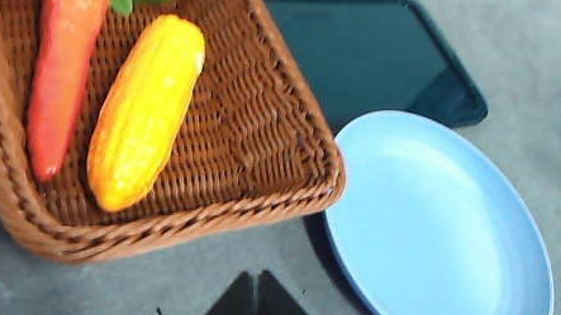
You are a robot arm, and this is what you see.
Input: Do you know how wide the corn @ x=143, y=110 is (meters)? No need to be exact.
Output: 0.04 m
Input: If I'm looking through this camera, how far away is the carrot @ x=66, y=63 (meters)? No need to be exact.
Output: 0.33 m
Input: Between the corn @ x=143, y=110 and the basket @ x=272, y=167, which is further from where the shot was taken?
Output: the basket
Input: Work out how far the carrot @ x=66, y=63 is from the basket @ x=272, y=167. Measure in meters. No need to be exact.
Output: 0.14 m
